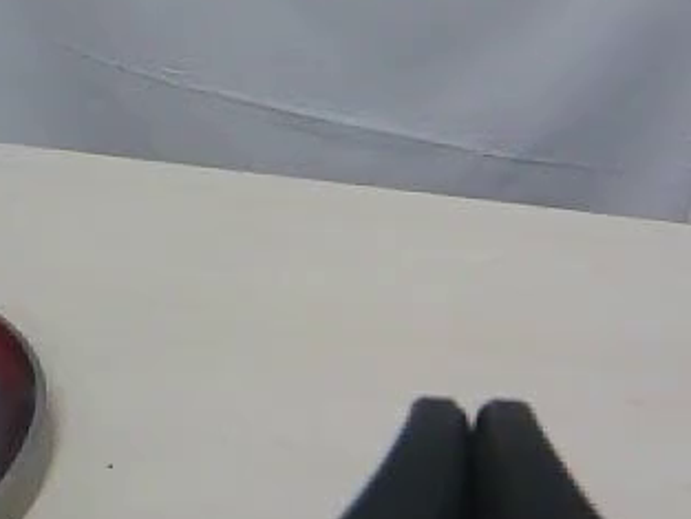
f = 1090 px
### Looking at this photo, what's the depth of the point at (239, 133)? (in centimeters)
110.4 cm

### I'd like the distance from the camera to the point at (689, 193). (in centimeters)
104.6 cm

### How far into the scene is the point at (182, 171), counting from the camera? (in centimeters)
73.7 cm

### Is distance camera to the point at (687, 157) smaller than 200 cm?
yes

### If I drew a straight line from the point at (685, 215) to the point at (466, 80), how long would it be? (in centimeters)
25.7 cm

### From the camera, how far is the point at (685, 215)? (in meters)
1.058 m

